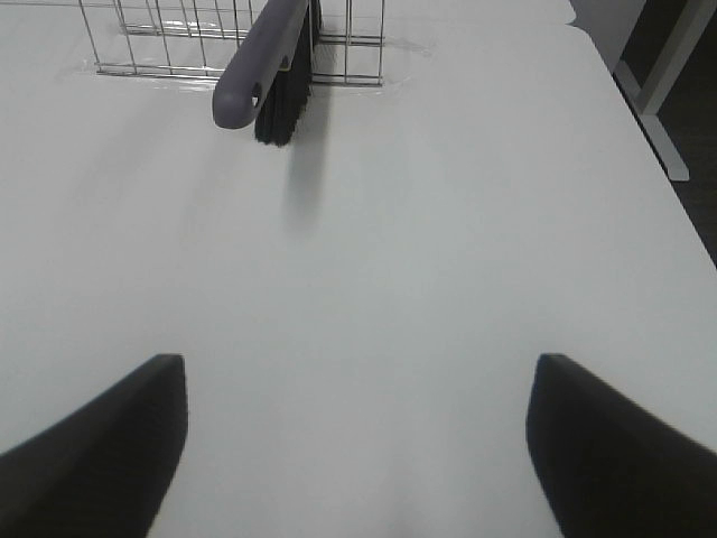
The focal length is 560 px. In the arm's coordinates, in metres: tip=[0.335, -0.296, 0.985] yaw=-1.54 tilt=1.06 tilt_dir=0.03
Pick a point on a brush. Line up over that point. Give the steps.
Brush: pixel (267, 62)
Where the gripper would land: below the picture
Gap right in the picture ≈ -0.058 m
Gap up in the picture ≈ 0.294 m
Picture right, in the arm's axes = (cos(yaw), sin(yaw)) = (cos(-1.54), sin(-1.54)) = (0.031, -1.000)
Picture up, in the arm's axes = (-sin(yaw), cos(yaw)) = (1.000, 0.031)
Move = gap right × picture right + gap up × picture up = -0.058 × (0.031, -1.000) + 0.294 × (1.000, 0.031) = (0.292, 0.067) m
Goal = tip + move = (0.335, -0.296) + (0.292, 0.067) = (0.627, -0.229) m
Distance to move = √(0.292² + 0.067²) = 0.300 m
Lined up already (within 0.02 m)? 0.300 ≥ 0.02, so no
